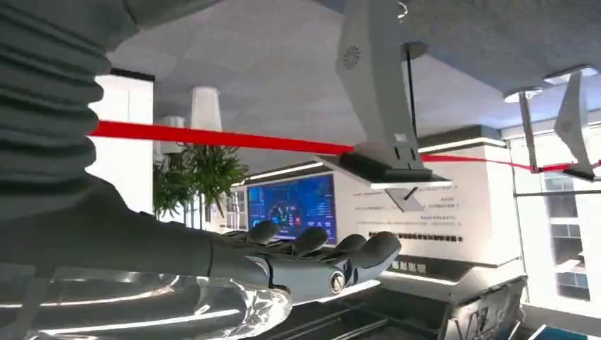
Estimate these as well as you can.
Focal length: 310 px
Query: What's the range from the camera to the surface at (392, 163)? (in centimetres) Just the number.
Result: 112.9
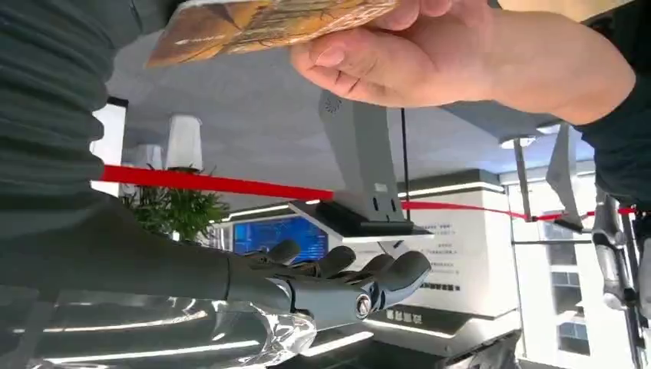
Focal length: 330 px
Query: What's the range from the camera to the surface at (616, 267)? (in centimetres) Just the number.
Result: 164.8
